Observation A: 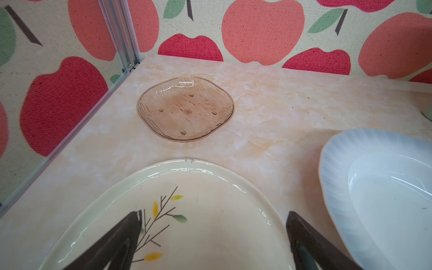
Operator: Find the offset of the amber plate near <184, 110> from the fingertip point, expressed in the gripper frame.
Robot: Looks like 2 inches to the left, 0 inches up and 7 inches forward.
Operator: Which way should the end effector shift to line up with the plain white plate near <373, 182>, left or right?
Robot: Right, as far as I can tell.
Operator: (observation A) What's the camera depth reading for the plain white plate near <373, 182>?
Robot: Maybe 8 inches.
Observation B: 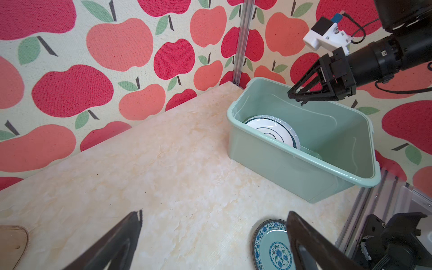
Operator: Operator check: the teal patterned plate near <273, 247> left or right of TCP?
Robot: Going by the photo, right.
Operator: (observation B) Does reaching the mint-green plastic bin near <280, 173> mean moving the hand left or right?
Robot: Pretty sure it's right.
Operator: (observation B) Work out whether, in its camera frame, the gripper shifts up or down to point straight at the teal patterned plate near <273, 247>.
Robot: Should be down.
